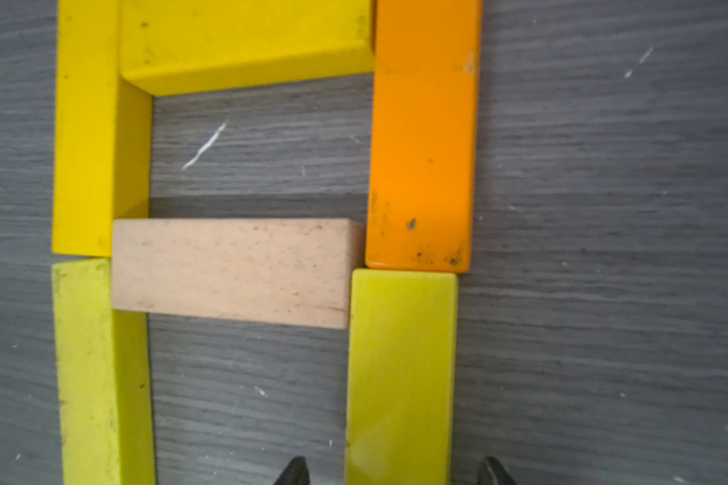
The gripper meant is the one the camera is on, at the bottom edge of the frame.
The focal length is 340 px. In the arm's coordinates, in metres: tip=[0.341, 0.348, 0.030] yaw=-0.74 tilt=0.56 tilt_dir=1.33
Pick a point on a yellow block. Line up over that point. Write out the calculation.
Yellow block: at (399, 371)
Where the gripper would land: (403, 473)
Offset right in the image: about 0.001 m
Offset up in the image: about 0.028 m
Image right, in the arm's axes = (cos(yaw), sin(yaw)) = (cos(-0.74), sin(-0.74)) = (0.738, -0.674)
Image up, in the arm's axes = (-sin(yaw), cos(yaw)) = (0.674, 0.738)
Move = offset right * image right + offset up * image up = 0.001 * (0.738, -0.674) + 0.028 * (0.674, 0.738) = (0.020, 0.020) m
Target = tip + move = (0.341, 0.348) + (0.020, 0.020) = (0.361, 0.368) m
Distance to move = sqrt(0.020^2 + 0.020^2) = 0.028 m
Lined up to begin with (within 0.02 m)? 0.028 >= 0.02, so no
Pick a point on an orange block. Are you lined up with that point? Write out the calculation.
Orange block: at (423, 120)
Where the gripper would land: (403, 473)
Offset right in the image: about 0.005 m
Offset up in the image: about 0.089 m
Image right, in the arm's axes = (cos(yaw), sin(yaw)) = (cos(-0.74), sin(-0.74)) = (0.738, -0.674)
Image up, in the arm's axes = (-sin(yaw), cos(yaw)) = (0.674, 0.738)
Move = offset right * image right + offset up * image up = 0.005 * (0.738, -0.674) + 0.089 * (0.674, 0.738) = (0.064, 0.062) m
Target = tip + move = (0.341, 0.348) + (0.064, 0.062) = (0.405, 0.410) m
Distance to move = sqrt(0.064^2 + 0.062^2) = 0.089 m
Lined up (within 0.02 m)? 0.089 >= 0.02, so no
